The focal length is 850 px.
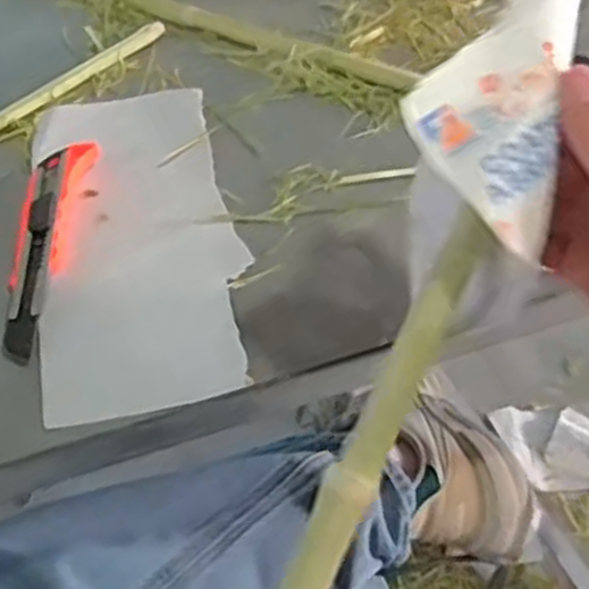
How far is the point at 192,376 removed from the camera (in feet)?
1.401

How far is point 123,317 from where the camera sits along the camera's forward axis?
1.492 ft

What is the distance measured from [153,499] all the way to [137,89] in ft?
0.959

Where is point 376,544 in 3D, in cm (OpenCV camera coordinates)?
(5.5, 17.5, 64.0)

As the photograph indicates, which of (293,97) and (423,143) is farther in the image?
(293,97)

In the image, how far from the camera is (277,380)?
429 millimetres

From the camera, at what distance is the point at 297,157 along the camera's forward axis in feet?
1.807

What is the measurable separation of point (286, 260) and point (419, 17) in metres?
0.293

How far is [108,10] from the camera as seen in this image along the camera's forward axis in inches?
27.04

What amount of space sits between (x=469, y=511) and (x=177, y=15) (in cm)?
44.4

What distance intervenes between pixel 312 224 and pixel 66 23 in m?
0.327

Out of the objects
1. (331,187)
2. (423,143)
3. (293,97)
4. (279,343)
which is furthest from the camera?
(293,97)

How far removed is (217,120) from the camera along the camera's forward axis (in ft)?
1.901

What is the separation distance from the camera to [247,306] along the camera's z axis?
46.0 centimetres

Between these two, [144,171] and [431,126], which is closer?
[431,126]

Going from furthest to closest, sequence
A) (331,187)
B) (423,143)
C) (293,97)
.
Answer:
(293,97), (331,187), (423,143)

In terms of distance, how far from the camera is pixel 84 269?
1.553 feet

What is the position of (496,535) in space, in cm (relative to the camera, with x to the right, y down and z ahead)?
(14.4, 17.4, 67.6)

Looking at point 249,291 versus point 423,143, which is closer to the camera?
point 423,143

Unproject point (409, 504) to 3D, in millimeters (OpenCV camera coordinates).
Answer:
(80, 151, 656)

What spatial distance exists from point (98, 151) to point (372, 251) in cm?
19.2

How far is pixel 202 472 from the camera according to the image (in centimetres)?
59.4

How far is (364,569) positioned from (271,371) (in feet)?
0.845
